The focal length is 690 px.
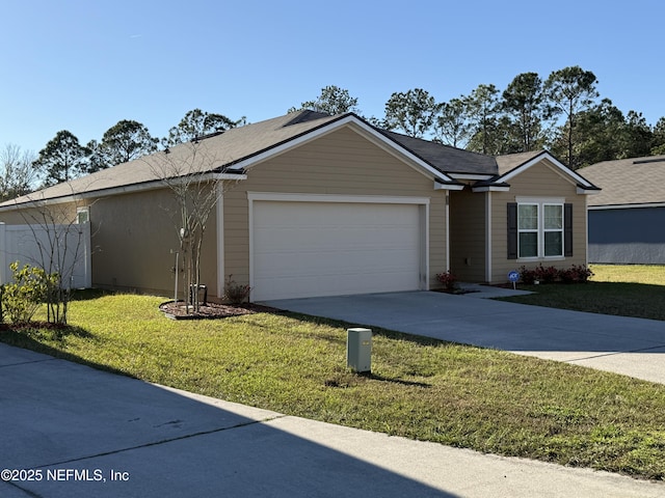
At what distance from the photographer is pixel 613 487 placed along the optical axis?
14.9 feet

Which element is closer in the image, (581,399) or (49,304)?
(581,399)

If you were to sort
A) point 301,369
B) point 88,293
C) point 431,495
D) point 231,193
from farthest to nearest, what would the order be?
point 88,293 > point 231,193 > point 301,369 > point 431,495

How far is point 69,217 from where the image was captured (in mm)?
21094

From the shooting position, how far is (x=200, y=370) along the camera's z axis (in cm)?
796

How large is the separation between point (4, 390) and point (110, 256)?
1148 centimetres

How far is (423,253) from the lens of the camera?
56.6 feet

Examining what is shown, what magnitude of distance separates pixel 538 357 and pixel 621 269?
19.1 metres

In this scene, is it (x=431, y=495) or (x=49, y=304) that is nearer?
(x=431, y=495)

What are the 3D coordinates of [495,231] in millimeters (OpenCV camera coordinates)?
(4474, -472, 18938)

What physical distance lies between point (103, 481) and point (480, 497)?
8.17 ft

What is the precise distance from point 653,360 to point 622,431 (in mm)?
3517

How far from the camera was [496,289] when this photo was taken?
695 inches

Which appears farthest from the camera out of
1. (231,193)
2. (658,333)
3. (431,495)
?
(231,193)

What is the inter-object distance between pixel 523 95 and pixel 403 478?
177 ft

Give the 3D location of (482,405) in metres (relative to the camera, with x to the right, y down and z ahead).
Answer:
(1.42, 1.48, 6.50)

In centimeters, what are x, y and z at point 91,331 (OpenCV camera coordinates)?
(-380, 131, 1088)

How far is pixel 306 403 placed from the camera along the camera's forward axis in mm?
6570

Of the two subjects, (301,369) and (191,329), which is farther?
(191,329)

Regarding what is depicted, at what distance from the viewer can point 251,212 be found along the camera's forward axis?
14469 millimetres

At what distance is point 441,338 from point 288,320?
117 inches

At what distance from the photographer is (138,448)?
532 centimetres

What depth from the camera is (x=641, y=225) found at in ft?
90.9
